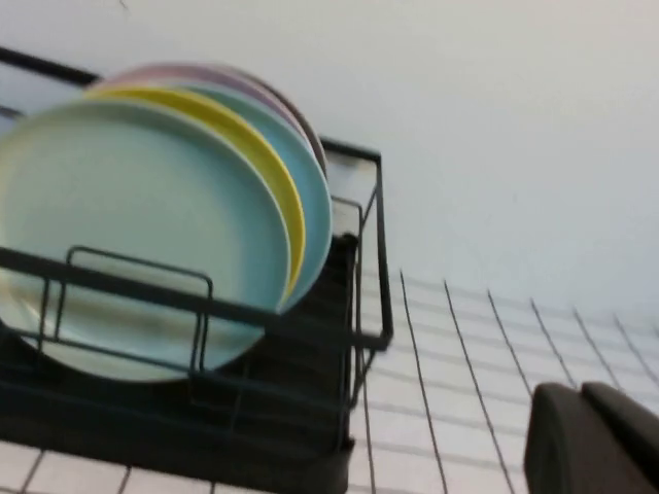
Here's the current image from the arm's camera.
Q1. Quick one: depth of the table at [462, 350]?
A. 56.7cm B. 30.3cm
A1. A

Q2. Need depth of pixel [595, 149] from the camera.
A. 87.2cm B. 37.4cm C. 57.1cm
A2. C

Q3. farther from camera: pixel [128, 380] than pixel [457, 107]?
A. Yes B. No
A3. B

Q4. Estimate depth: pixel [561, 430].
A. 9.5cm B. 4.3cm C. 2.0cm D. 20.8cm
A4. A

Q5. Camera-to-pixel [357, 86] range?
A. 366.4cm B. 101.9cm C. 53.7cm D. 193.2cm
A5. C

